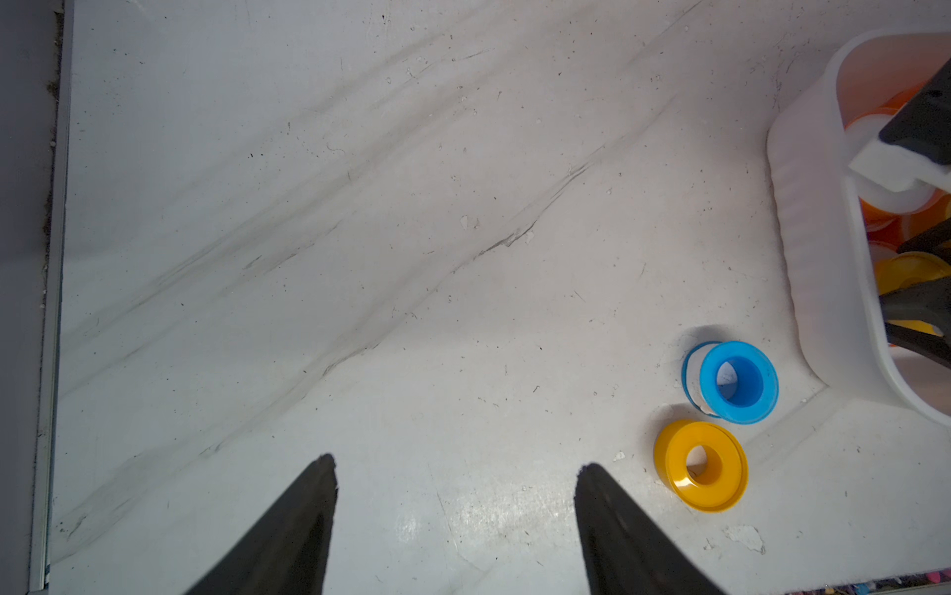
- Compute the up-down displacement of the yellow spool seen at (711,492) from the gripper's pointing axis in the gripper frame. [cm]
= 13.1 down
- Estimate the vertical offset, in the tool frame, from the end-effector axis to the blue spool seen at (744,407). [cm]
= 8.4 down
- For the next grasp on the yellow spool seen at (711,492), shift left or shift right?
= right
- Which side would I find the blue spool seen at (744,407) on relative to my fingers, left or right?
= right
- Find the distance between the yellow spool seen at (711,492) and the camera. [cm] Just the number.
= 23.1
